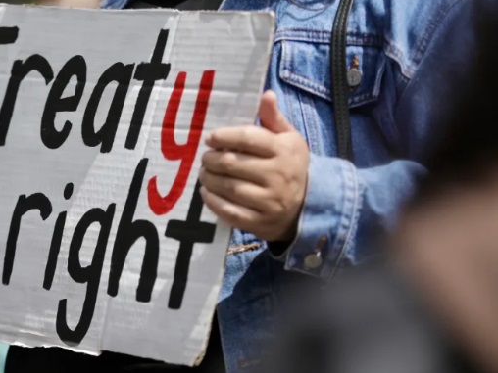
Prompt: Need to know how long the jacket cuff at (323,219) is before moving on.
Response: My estimate is 0.11 metres.

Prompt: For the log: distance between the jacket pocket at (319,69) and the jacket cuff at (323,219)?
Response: approx 0.15 metres

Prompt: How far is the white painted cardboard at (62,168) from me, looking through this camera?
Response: It's roughly 1.85 metres from the lens.

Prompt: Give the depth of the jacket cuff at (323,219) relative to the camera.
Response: Its depth is about 1.67 metres.

